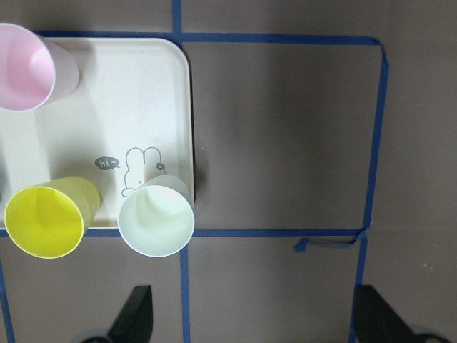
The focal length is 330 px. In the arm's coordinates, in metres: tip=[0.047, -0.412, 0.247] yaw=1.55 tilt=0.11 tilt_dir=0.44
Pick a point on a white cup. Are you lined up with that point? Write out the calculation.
White cup: pixel (155, 221)
Spot straight below the gripper: (231, 175)
Gap right in the picture ≈ -0.093 m
Gap up in the picture ≈ -0.047 m
Picture right, in the arm's axes = (cos(yaw), sin(yaw)) = (cos(1.55), sin(1.55)) = (0.021, 1.000)
Picture up, in the arm's axes = (-sin(yaw), cos(yaw)) = (-1.000, 0.021)
Move = gap right * picture right + gap up * picture up = -0.093 * (0.021, 1.000) + (-0.047) * (-1.000, 0.021) = (0.045, -0.094) m
Goal = tip + move = (0.047, -0.412) + (0.045, -0.094) = (0.092, -0.506) m
Distance to move = sqrt(0.045^2 + (-0.094)^2) = 0.104 m
Lined up (within 0.02 m)? 0.104 >= 0.02, so no
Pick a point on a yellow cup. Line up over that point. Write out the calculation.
Yellow cup: pixel (44, 226)
Spot straight below the gripper: (231, 175)
Gap right in the picture ≈ -0.209 m
Gap up in the picture ≈ -0.039 m
Picture right, in the arm's axes = (cos(yaw), sin(yaw)) = (cos(1.55), sin(1.55)) = (0.021, 1.000)
Picture up, in the arm's axes = (-sin(yaw), cos(yaw)) = (-1.000, 0.021)
Move = gap right * picture right + gap up * picture up = -0.209 * (0.021, 1.000) + (-0.039) * (-1.000, 0.021) = (0.035, -0.210) m
Goal = tip + move = (0.047, -0.412) + (0.035, -0.210) = (0.082, -0.622) m
Distance to move = sqrt(0.035^2 + (-0.210)^2) = 0.213 m
Lined up before moving (within 0.02 m)? 0.213 >= 0.02, so no
